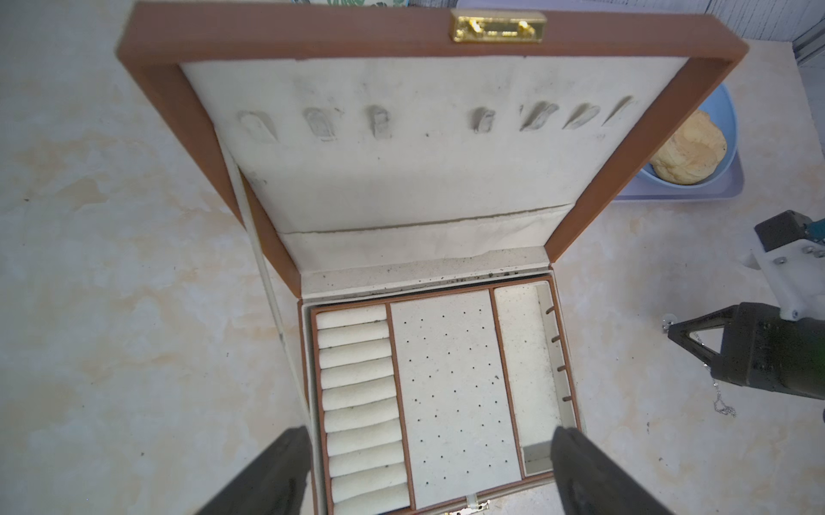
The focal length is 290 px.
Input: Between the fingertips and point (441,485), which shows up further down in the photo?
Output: Point (441,485).
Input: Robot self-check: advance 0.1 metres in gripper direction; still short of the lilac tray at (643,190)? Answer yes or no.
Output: Yes.
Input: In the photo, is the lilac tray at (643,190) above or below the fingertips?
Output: Above.
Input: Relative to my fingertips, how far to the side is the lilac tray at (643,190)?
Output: 10.8 inches to the right.
